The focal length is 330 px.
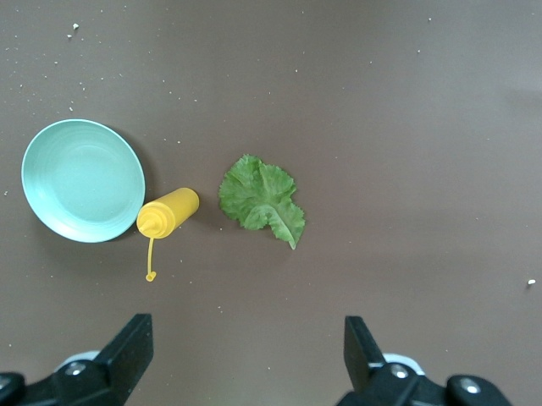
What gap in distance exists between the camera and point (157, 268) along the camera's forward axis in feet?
1.880

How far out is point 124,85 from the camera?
0.510 metres

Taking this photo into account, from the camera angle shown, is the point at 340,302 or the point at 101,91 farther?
the point at 340,302

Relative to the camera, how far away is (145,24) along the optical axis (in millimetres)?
491

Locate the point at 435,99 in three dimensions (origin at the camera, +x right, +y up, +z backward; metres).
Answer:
(0.252, 0.163, -0.505)

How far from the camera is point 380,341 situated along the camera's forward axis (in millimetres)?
592

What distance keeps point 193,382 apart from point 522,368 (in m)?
0.612

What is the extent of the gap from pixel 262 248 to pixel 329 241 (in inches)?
4.50

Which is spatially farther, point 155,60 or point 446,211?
point 446,211

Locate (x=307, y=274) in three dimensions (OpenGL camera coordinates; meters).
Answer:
(0.060, -0.122, -0.569)

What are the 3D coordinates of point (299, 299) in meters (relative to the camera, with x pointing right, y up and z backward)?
(0.046, -0.169, -0.579)

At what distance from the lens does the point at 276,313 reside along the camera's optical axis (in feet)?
1.920

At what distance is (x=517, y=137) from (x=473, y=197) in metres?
0.113

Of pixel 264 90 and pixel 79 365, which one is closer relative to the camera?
pixel 79 365

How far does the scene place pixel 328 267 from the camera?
0.566 m

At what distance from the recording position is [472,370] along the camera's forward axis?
1.971 feet

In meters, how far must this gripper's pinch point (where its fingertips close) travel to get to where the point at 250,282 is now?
0.419

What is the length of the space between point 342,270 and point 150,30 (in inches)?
19.39

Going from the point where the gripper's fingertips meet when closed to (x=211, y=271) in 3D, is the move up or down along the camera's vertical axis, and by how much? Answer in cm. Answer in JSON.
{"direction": "down", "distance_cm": 5.8}

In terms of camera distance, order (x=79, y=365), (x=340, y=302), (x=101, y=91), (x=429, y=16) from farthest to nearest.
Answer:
(x=340, y=302)
(x=101, y=91)
(x=429, y=16)
(x=79, y=365)

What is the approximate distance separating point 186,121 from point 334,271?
35.1cm

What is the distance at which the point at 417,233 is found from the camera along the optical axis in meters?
0.550

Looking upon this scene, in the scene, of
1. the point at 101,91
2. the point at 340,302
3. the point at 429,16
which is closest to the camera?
the point at 429,16

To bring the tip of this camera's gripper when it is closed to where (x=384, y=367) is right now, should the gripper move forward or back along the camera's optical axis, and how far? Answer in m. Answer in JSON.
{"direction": "back", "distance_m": 0.056}

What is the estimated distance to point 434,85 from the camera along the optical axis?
501 mm

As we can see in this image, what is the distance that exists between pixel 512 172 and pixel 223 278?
512mm

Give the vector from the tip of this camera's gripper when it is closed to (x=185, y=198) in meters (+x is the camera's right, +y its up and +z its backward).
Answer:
(-0.120, 0.069, -0.325)
